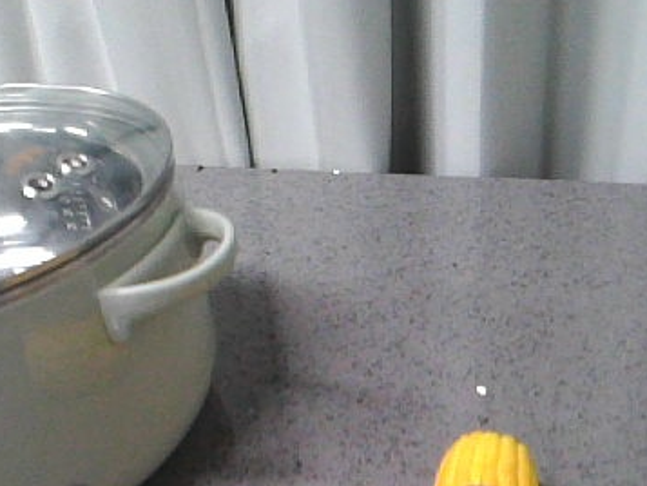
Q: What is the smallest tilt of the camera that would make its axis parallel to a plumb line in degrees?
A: 60°.
